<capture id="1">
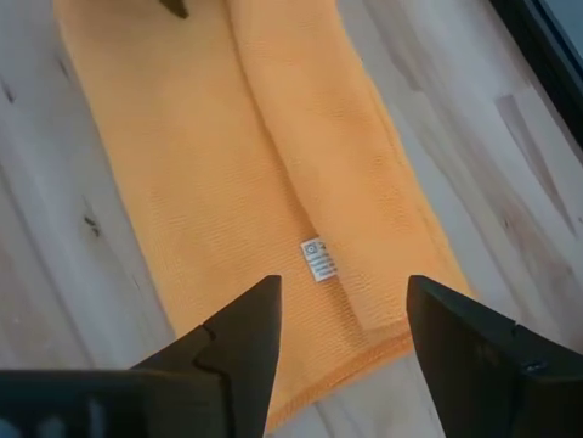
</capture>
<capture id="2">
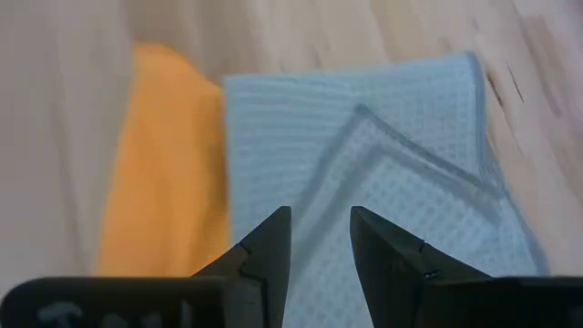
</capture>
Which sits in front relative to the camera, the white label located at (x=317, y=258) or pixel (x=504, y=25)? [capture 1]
white label located at (x=317, y=258)
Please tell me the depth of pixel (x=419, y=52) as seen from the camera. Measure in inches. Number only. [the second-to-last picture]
10.0
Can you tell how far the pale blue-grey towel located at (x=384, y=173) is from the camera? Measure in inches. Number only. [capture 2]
7.8
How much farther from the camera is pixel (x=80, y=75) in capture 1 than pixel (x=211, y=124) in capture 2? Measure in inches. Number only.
1.2
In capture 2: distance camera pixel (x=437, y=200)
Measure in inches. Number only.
7.9
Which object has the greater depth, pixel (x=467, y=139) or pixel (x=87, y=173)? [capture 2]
pixel (x=467, y=139)
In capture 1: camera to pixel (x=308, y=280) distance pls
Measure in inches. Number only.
7.5
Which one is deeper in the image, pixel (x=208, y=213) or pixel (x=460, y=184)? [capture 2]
pixel (x=460, y=184)
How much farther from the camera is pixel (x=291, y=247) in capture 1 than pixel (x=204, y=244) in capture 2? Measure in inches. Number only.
1.1
